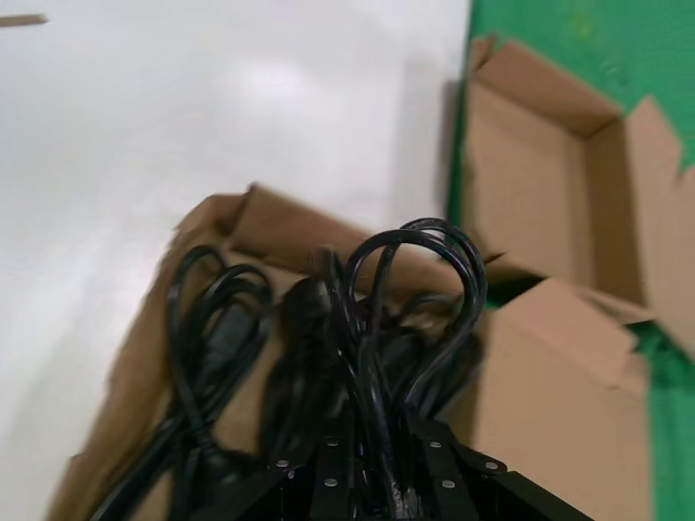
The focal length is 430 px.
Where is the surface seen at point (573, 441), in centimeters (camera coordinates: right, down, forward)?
(18.9, 15.1, 35.6)

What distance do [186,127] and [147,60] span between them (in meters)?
0.064

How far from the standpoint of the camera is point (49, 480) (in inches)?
8.86

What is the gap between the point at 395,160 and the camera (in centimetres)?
39.3

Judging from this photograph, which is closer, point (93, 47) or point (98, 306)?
point (98, 306)

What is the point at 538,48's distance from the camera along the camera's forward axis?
21.19 inches

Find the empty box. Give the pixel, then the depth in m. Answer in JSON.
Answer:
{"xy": [543, 185], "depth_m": 0.456}

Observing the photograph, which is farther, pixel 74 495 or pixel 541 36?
pixel 541 36

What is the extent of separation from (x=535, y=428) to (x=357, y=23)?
1.358ft

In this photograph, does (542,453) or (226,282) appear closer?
(226,282)

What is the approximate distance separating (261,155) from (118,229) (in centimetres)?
12.0

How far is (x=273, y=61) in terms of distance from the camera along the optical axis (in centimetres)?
37.5

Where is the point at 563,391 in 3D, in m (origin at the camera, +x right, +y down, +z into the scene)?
(0.183, 0.110, 0.362)

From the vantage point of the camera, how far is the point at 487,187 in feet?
1.366

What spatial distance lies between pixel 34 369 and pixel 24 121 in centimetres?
16.4

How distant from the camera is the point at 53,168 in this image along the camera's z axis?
27.6cm

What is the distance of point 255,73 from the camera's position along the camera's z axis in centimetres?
36.5

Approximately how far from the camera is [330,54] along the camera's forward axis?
1.326 feet
